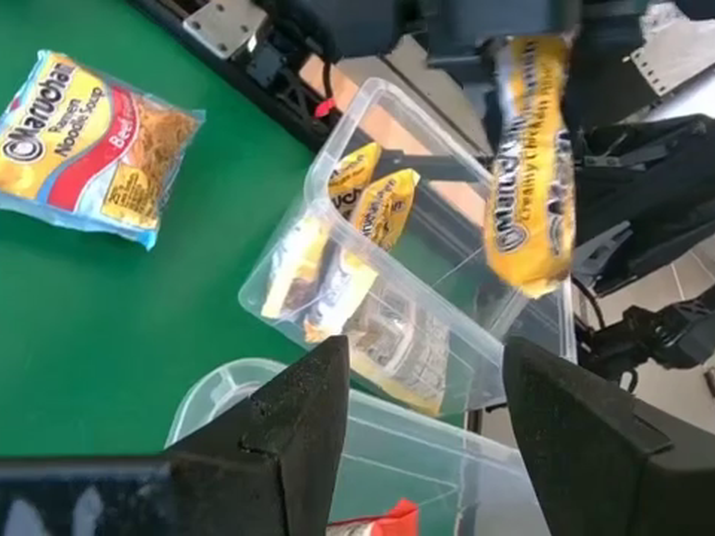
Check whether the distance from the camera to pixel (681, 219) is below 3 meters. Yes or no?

Yes.

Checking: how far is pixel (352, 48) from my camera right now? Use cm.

Around 23.8 centimeters.

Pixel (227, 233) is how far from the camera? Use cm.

Around 40.9 centimeters.

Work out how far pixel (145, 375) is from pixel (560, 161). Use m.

Around 0.279 meters.

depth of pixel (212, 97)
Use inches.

Around 18.5 inches.

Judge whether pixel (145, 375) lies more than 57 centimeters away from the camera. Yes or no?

No.

